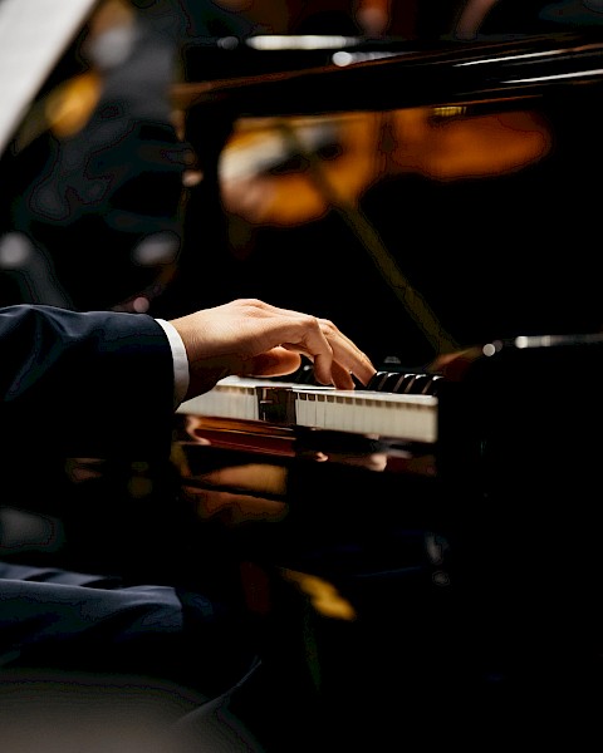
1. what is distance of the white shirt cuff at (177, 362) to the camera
4.0 feet
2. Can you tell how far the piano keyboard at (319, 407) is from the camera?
4.3 feet
